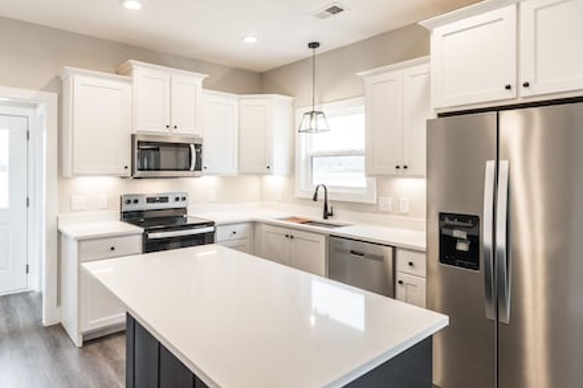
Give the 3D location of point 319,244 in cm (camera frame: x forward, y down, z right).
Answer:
(354, 44, 23)

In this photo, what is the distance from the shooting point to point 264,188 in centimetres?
504

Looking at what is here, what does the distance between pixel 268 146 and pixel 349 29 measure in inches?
60.1

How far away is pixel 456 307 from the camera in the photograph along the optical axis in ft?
8.10

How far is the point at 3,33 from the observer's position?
9.70ft

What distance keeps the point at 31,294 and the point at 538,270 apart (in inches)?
187

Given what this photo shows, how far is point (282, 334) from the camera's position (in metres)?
1.31

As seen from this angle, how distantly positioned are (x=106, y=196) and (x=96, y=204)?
125 mm

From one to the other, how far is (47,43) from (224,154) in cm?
205

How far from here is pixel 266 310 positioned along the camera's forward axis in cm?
152

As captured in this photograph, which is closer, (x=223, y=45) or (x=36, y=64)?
(x=36, y=64)

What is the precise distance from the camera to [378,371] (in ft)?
4.44

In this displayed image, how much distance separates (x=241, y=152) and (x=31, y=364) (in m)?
2.80

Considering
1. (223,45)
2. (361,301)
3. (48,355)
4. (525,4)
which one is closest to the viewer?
(361,301)

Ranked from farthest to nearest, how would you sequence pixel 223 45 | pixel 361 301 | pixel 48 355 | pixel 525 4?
pixel 223 45, pixel 48 355, pixel 525 4, pixel 361 301

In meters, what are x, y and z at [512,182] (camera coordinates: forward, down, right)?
(2.22, -0.07, 1.16)

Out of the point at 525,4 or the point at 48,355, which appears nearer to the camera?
the point at 525,4

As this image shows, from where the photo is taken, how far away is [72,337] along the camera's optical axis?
312cm

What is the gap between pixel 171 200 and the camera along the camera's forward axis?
4.08m

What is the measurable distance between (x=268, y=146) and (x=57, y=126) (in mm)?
2205

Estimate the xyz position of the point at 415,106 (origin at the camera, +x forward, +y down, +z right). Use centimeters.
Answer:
(317, -70, 96)

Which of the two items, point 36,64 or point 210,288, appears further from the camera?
point 36,64

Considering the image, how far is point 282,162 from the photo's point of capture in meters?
4.59
